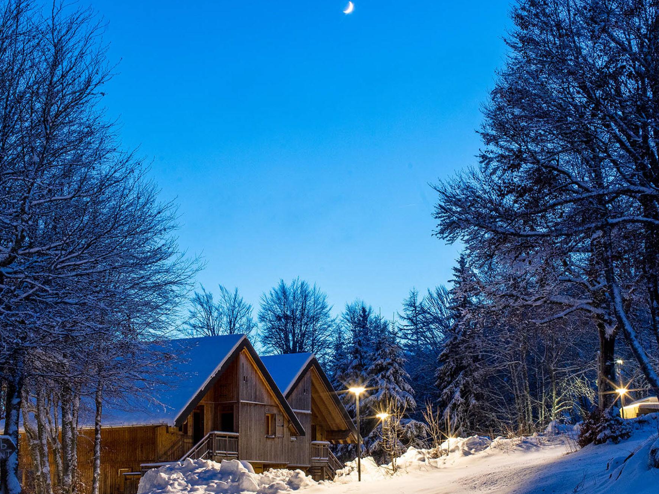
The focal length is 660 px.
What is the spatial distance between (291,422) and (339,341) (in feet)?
80.2

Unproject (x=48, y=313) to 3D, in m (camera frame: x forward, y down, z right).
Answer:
(11.52, 1.16, -4.86)

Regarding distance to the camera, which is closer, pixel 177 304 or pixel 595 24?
pixel 595 24

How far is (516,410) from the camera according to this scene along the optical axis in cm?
4292

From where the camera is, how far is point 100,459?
2516cm

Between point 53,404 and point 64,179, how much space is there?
46.3ft

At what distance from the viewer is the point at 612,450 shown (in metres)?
16.1

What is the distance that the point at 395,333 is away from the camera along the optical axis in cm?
4551

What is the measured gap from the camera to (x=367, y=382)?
42.6 m

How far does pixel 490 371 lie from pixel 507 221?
101 feet

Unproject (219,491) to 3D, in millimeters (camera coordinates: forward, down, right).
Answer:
(19744, 7261, -3278)

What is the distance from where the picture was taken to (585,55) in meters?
11.9

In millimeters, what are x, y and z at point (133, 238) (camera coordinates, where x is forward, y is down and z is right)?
(14014, -171, -4142)

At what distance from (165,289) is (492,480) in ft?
28.8

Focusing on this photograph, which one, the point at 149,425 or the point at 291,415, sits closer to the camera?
the point at 149,425

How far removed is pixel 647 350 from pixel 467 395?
17.6m

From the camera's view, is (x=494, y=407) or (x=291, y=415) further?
(x=494, y=407)

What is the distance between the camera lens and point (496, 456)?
935 inches

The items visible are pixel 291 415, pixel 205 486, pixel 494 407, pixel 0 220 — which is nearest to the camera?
pixel 0 220

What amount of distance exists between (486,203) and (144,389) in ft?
32.1

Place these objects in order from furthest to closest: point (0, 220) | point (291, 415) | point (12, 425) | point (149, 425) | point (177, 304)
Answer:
point (291, 415), point (149, 425), point (177, 304), point (12, 425), point (0, 220)

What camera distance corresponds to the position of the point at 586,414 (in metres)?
23.6

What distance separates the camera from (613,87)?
38.5 feet
